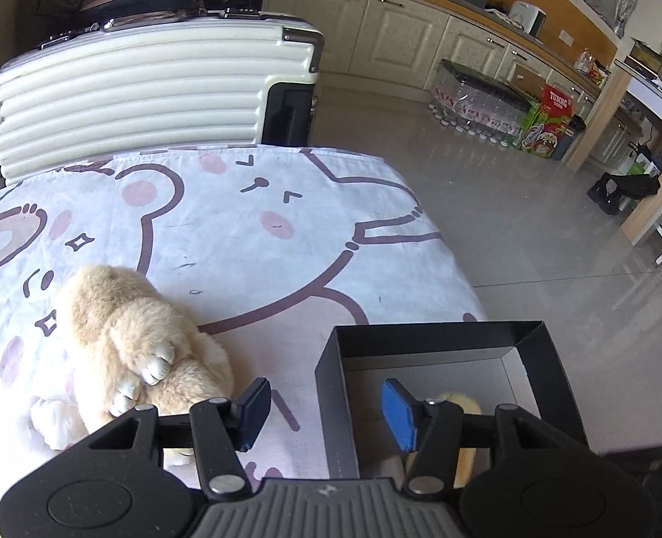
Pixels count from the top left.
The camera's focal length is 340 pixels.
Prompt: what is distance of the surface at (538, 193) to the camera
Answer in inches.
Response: Roughly 42.0 in

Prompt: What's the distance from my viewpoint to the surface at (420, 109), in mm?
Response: Roughly 1269 mm

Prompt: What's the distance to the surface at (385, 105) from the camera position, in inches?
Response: Roughly 47.3 in

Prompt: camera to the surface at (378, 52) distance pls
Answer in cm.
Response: Roughly 112.2 cm

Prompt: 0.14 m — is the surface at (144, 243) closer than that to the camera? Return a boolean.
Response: False

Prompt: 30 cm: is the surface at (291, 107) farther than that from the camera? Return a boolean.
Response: True

